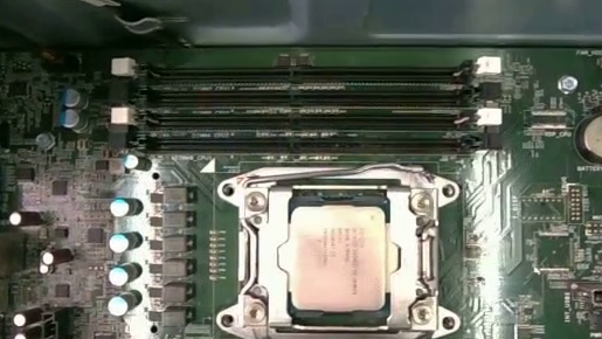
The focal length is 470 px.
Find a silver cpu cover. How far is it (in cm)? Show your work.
Location: (337, 268)
Edge pixels: (239, 256), (436, 254)
Apparent size = sqrt((436 - 239)^2 + (256 - 254)^2) = 197 px
Real size ≈ 8.2 cm
Distance = focal length * real size / apparent size = 470 * 8.2 / 197 = 19.6 cm
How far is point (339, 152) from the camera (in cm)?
19.8
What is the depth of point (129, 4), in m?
0.171
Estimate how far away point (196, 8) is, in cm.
17.6
